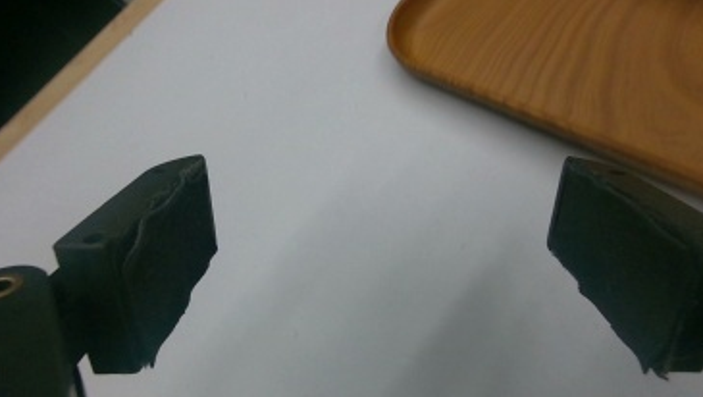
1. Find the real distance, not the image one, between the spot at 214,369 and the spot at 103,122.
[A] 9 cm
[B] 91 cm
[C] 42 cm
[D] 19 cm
[D] 19 cm
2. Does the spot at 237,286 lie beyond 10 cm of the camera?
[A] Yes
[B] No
[A] Yes
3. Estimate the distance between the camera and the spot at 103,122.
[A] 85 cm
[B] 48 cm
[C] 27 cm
[C] 27 cm
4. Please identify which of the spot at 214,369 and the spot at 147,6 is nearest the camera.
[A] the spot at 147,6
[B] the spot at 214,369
[B] the spot at 214,369
